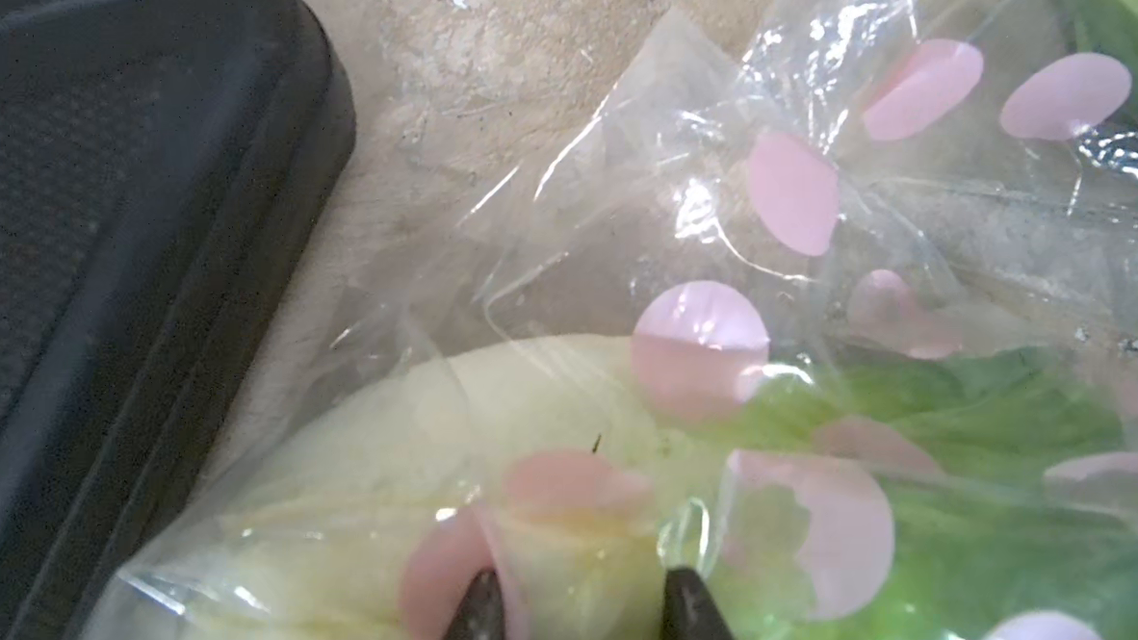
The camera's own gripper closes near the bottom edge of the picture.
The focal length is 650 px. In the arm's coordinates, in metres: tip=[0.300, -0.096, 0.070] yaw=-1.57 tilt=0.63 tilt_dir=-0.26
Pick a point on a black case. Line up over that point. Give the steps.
Black case: pixel (12, 134)
Spot straight below the gripper: (591, 611)
Gap right in the image ~ -0.080 m
Gap up in the image ~ 0.064 m
Image right, in the arm's axes = (cos(yaw), sin(yaw)) = (cos(-1.57), sin(-1.57)) = (0.001, -1.000)
Image up, in the arm's axes = (-sin(yaw), cos(yaw)) = (1.000, 0.001)
Move = gap right * image right + gap up * image up = -0.080 * (0.001, -1.000) + 0.064 * (1.000, 0.001) = (0.064, 0.080) m
Target = tip + move = (0.300, -0.096) + (0.064, 0.080) = (0.364, -0.016) m
Distance to move = sqrt(0.064**2 + 0.080**2) = 0.102 m
Lined up to begin with (within 0.02 m)? 0.102 >= 0.02, so no
